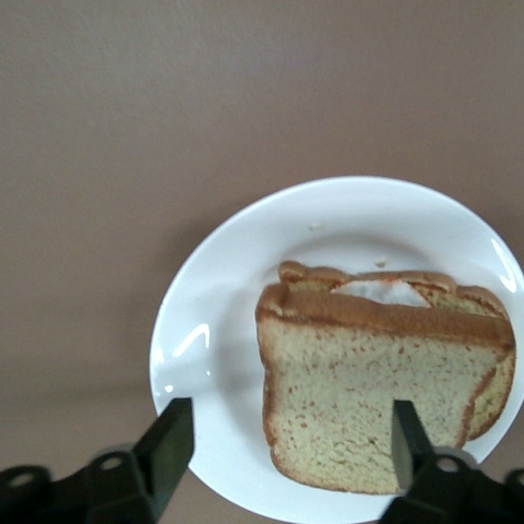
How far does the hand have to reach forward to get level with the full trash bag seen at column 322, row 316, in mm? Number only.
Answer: No full trash bag in this image.
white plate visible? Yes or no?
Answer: Yes.
